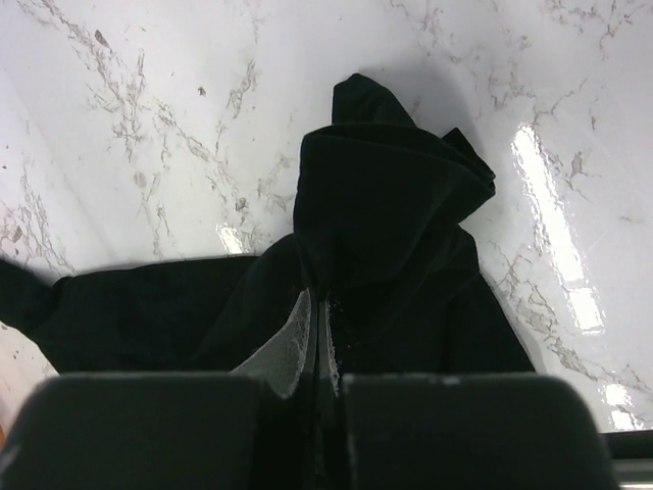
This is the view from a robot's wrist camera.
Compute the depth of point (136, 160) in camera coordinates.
Approx. 321 mm
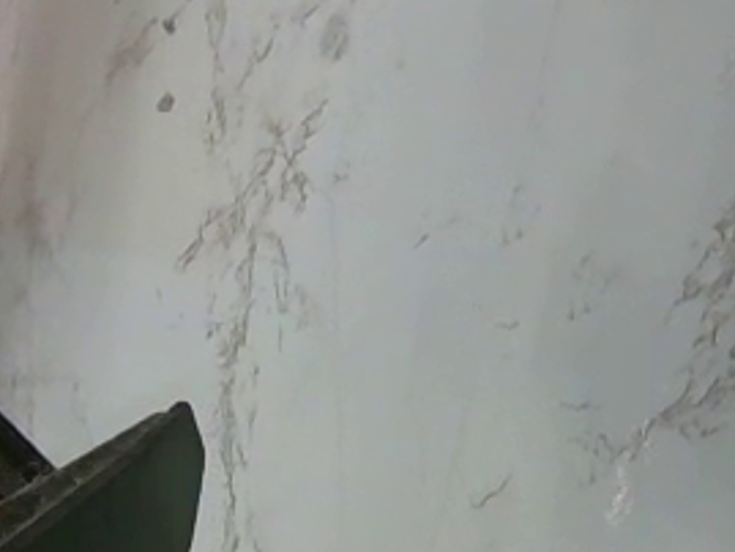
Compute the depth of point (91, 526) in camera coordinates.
Approx. 116 mm
